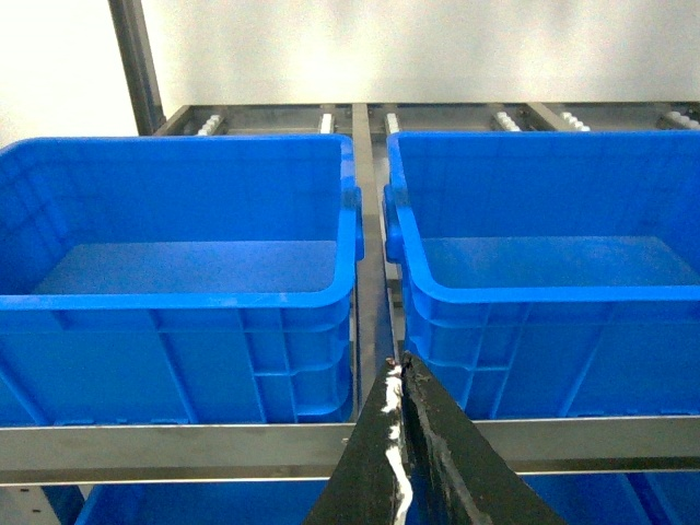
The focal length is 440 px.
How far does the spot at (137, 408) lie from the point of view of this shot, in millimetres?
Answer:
377
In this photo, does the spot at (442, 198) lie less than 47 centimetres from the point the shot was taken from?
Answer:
no
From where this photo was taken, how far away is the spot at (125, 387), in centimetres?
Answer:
35.8
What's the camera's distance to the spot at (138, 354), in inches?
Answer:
13.0
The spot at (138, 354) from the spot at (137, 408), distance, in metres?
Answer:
0.075
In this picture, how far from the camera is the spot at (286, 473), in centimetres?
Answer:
42.5
